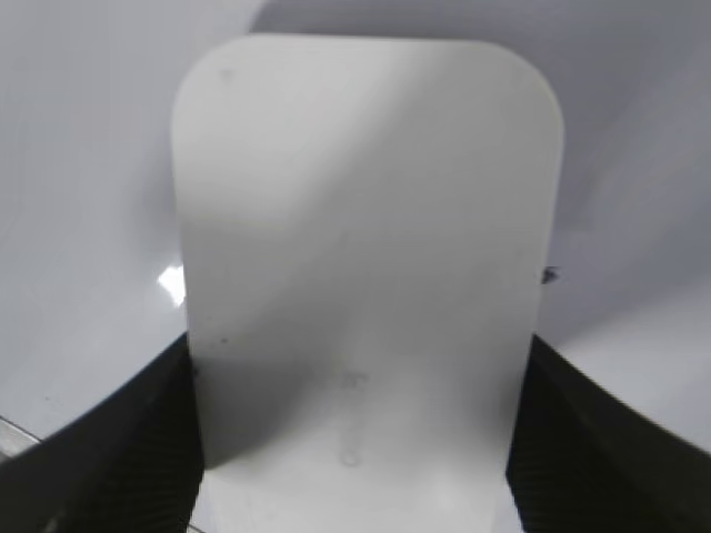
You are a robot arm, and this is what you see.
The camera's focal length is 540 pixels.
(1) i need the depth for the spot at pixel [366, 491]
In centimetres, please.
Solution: 11.0 cm
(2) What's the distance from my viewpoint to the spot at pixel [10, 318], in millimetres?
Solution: 157 mm
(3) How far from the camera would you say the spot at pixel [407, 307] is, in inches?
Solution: 3.7 in
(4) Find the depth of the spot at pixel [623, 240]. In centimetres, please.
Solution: 12.9 cm
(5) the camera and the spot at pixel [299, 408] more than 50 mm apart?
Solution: Yes
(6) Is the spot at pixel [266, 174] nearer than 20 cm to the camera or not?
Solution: Yes
